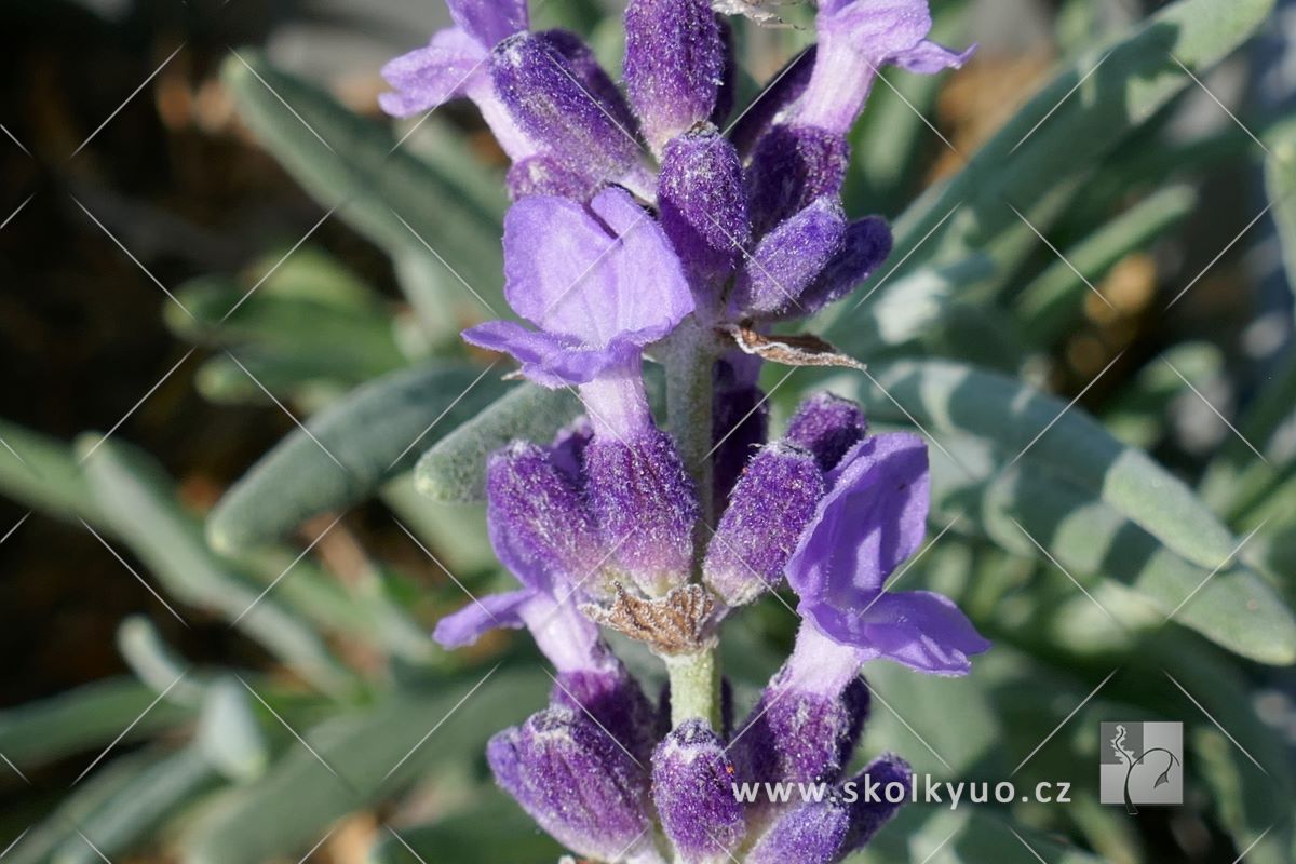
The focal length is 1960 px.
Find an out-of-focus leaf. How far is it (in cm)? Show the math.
Location: (348, 450)
Edge pixels: (207, 537), (487, 370)
Apparent size = √((487 − 207)² + (537 − 370)²) = 326 px
True size ≈ 1.6 cm
Depth = focal length × true size / apparent size = 1960 × 1.6 / 326 = 9.6 cm
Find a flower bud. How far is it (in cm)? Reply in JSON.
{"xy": [643, 507], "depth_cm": 7.5}
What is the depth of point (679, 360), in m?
0.079
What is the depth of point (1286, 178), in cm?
10.2
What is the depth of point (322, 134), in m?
0.107
